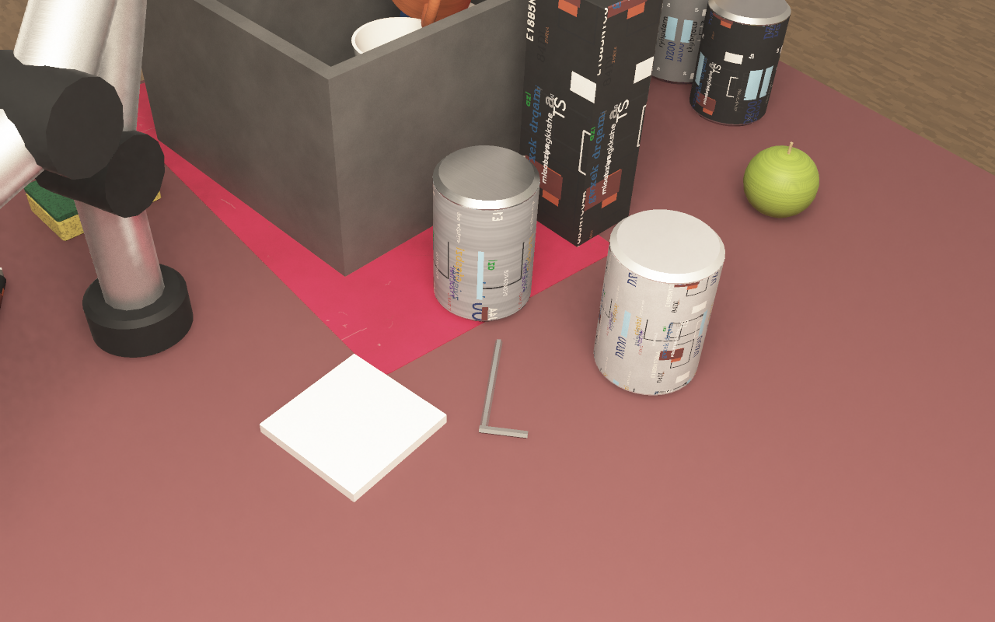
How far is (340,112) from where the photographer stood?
67.7cm

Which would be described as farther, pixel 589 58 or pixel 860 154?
pixel 860 154

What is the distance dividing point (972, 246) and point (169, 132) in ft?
2.258

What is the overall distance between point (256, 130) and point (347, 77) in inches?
4.92

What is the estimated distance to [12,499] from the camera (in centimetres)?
60.8

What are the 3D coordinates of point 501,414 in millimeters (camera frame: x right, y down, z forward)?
(3, 69, 674)

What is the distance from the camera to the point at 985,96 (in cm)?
272.1

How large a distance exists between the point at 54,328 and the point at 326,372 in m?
0.202

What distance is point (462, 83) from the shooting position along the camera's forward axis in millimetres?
758

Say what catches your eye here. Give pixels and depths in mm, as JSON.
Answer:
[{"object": "tile", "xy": [353, 426], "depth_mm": 651}]

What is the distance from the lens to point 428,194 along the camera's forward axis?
795 millimetres

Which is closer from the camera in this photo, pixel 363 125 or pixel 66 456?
pixel 66 456

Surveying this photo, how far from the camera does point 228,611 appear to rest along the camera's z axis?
1.833ft

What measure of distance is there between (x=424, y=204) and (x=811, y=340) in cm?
31.4

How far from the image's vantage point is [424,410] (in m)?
0.663

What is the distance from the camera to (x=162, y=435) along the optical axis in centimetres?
65.0

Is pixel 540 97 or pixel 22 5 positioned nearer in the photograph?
pixel 540 97

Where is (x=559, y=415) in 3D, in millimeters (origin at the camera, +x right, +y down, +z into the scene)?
(42, 70, 675)
